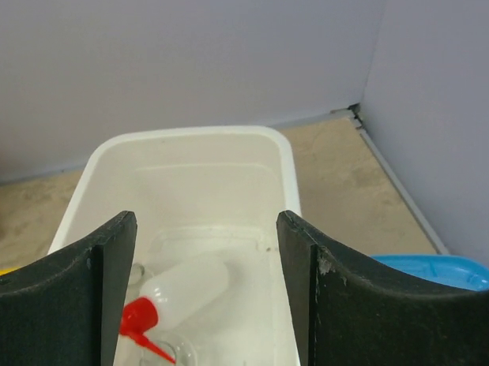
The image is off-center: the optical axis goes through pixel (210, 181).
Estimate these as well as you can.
**Question:** Locate the white squeeze bottle in 3D relative to the camera. Output x, y, z in cm, where the axes are x right, y up, z backward.
**Answer:** (-3.6, -12.4, -37.8)

